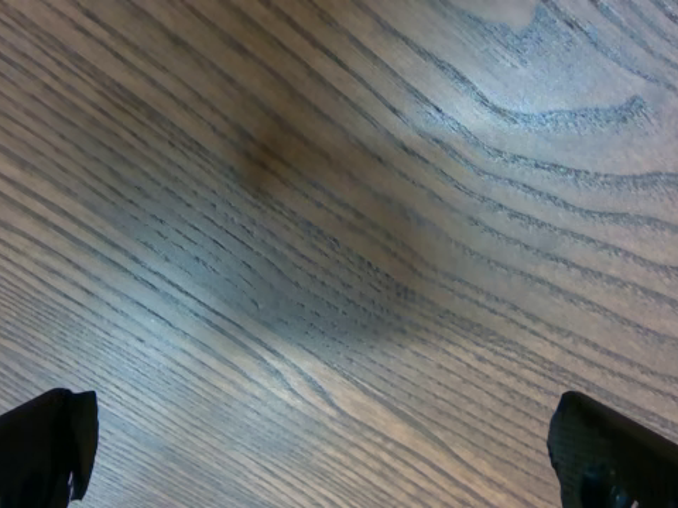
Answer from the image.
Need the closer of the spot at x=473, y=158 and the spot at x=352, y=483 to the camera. It looks like the spot at x=473, y=158 is nearer.
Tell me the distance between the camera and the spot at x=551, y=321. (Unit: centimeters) 15.5 cm, roughly.
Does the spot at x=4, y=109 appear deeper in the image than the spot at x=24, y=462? Yes
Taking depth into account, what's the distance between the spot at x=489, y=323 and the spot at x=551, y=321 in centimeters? Roughly 2.0 cm.
